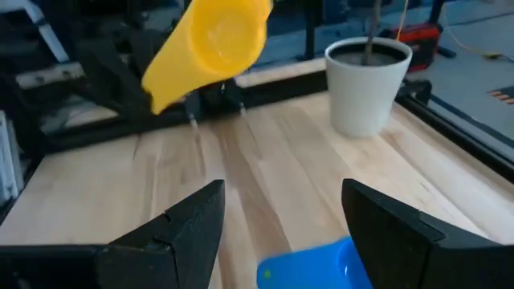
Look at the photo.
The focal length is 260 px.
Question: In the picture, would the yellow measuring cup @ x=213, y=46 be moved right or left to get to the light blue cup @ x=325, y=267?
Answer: right

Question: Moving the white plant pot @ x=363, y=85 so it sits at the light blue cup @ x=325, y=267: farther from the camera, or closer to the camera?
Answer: closer

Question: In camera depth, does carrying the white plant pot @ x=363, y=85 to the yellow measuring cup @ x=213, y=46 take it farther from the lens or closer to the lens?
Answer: closer

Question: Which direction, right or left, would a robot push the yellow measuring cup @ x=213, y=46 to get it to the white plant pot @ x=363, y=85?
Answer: right

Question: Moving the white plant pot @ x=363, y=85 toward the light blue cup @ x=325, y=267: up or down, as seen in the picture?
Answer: down

